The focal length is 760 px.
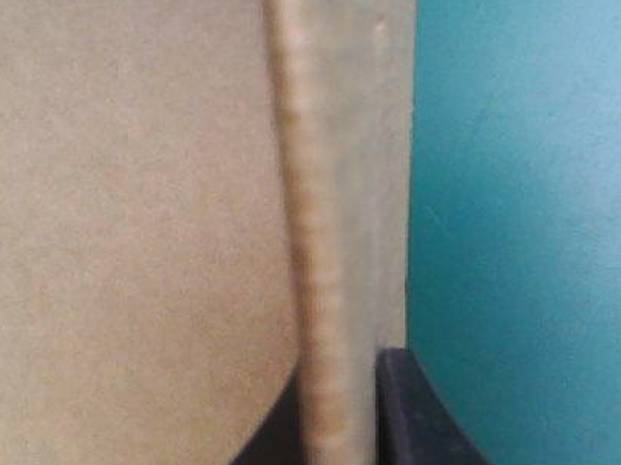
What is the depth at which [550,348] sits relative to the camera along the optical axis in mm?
297

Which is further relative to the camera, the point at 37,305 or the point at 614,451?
the point at 614,451

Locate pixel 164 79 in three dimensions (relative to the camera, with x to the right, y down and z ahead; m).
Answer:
(-0.034, -0.035, 0.177)

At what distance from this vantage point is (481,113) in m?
0.311

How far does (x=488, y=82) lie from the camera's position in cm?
31.0

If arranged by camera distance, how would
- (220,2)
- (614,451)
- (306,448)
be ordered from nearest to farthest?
(306,448), (220,2), (614,451)

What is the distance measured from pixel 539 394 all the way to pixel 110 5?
0.707 feet

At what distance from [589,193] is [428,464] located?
0.769 feet

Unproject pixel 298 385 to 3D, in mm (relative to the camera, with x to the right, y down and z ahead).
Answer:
(-2, 21, 105)

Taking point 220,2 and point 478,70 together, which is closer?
point 220,2

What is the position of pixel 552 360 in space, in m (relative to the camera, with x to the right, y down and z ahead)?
(0.095, 0.050, 0.297)

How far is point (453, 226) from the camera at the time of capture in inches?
12.30

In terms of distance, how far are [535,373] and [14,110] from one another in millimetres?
212

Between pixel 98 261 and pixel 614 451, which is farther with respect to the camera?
pixel 614 451

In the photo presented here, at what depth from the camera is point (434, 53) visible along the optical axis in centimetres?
31.8

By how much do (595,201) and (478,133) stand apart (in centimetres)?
5.4

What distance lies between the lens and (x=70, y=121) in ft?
0.608

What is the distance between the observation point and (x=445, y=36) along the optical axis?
0.317 metres

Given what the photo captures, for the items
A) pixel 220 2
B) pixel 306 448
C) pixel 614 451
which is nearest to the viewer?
pixel 306 448

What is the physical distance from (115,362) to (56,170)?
5.0 cm

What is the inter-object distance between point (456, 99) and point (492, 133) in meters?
0.021

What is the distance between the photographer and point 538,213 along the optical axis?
301 millimetres

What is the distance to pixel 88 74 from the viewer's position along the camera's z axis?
0.181 metres
